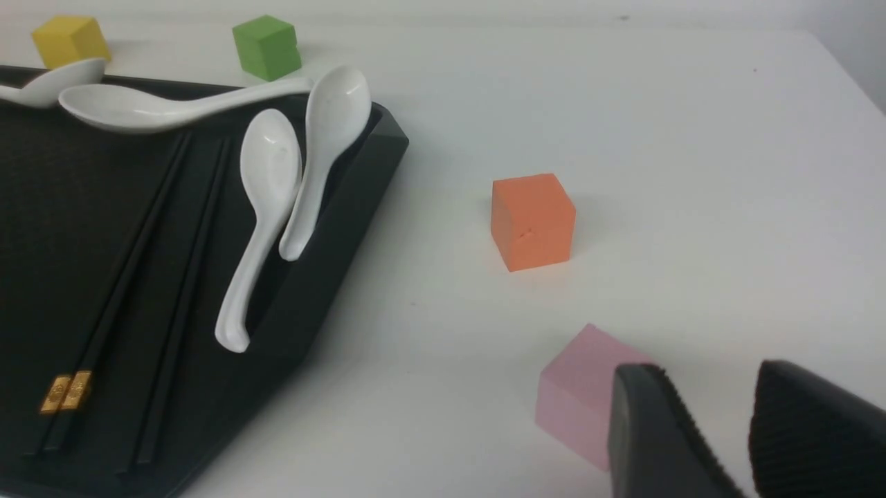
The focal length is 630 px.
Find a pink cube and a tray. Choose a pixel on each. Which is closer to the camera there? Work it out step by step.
Pink cube: at (577, 401), depth ~ 24.4 cm
Tray: at (55, 208), depth ~ 40.2 cm
Compare the depths: 24.4 < 40.2
Closer to the camera: pink cube
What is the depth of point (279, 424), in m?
0.28
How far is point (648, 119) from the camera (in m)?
0.46
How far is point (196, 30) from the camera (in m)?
0.64
